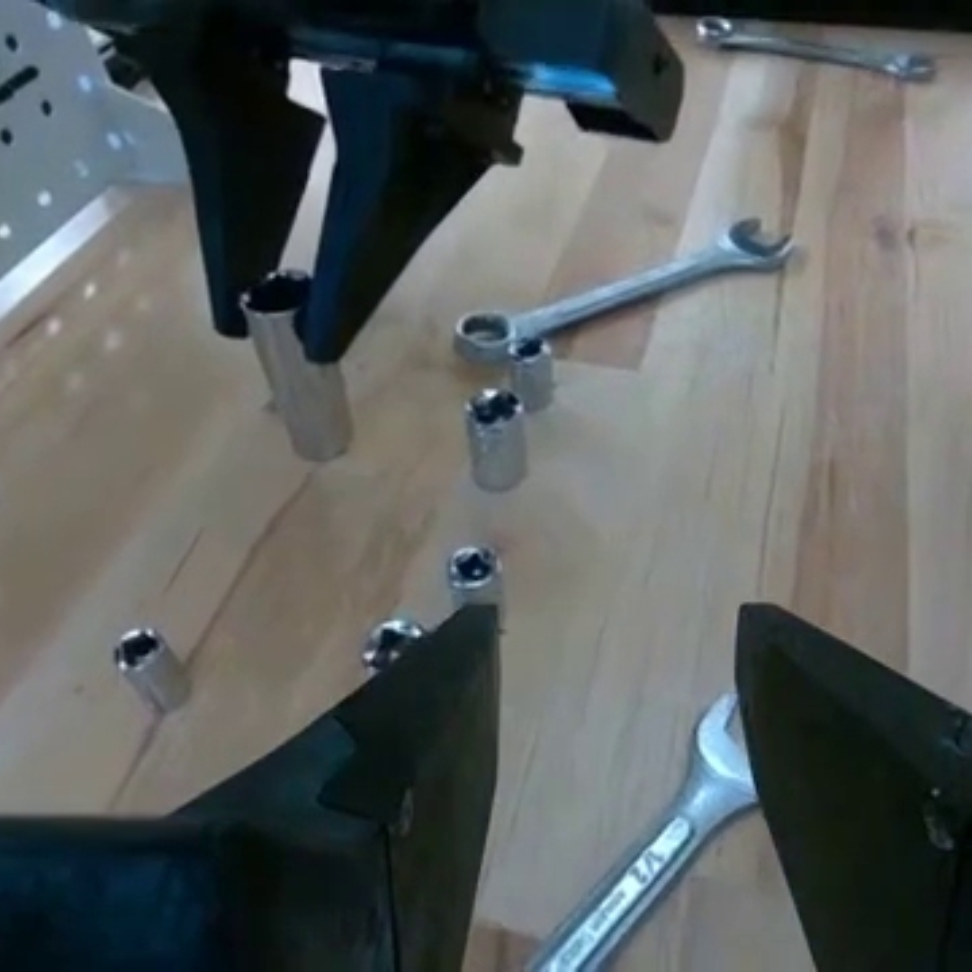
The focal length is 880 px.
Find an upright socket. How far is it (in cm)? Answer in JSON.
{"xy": [303, 406], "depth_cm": 25.3}
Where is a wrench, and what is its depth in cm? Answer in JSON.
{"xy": [643, 865], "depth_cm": 18.4}
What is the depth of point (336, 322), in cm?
22.9
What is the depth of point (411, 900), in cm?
6.4
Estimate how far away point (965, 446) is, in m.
0.27
